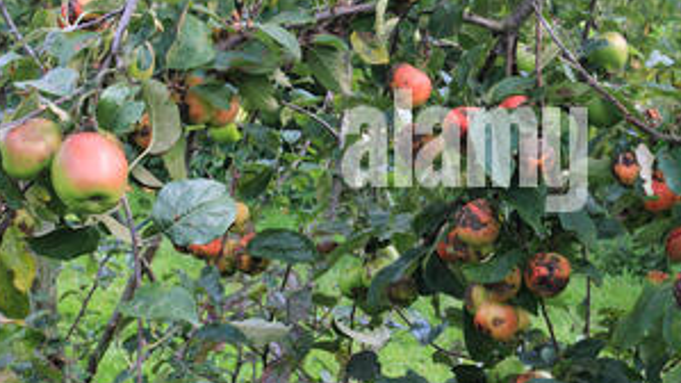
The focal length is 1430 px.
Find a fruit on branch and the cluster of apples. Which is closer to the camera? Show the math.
Fruit on branch: pixel (89, 172), depth ≈ 106.5 cm
Cluster of apples: pixel (499, 292), depth ≈ 132.3 cm
Comparison: 106.5 < 132.3
Closer: fruit on branch
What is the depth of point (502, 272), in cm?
128.1
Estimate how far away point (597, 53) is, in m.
1.50
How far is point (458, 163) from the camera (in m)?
1.25
